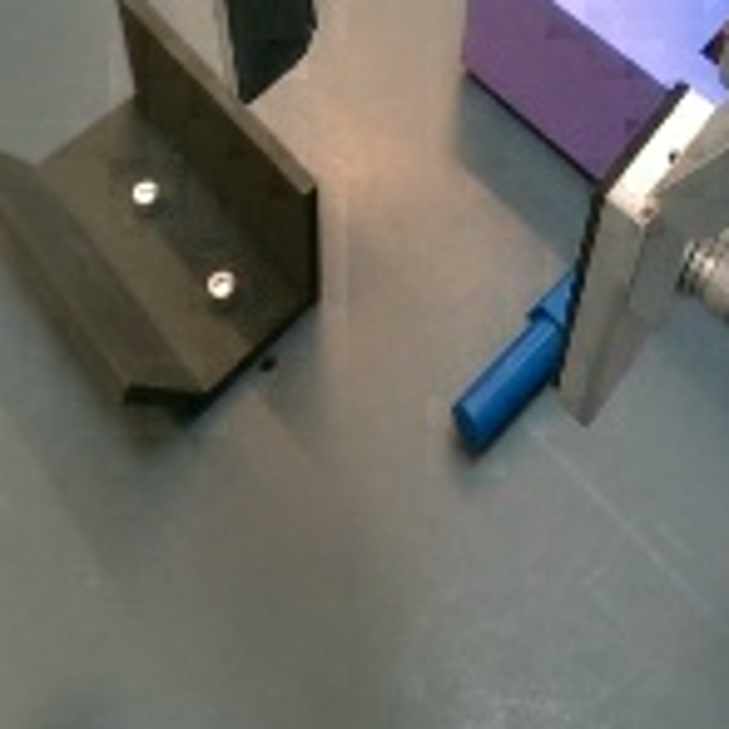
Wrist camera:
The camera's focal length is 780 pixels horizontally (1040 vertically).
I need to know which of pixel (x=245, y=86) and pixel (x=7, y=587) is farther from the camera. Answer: Pixel (x=7, y=587).
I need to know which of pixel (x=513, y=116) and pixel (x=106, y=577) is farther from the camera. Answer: Pixel (x=513, y=116).
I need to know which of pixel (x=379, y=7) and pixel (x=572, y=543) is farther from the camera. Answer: Pixel (x=379, y=7).
